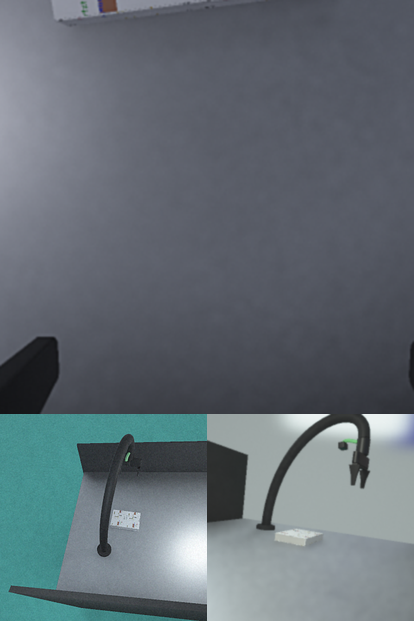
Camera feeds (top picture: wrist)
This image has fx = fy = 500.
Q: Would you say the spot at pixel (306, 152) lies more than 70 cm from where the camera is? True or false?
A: False
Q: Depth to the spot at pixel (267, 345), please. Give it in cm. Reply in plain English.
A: The camera sees the spot at pixel (267, 345) at a depth of 40.7 cm.
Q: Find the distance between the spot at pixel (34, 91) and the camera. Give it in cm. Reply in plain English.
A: Seen from the camera, the spot at pixel (34, 91) lies at a depth of 37.5 cm.
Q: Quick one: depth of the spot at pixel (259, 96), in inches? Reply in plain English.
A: Measured from the camera, the spot at pixel (259, 96) is 14.3 in away.
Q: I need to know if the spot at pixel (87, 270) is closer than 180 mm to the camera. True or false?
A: False
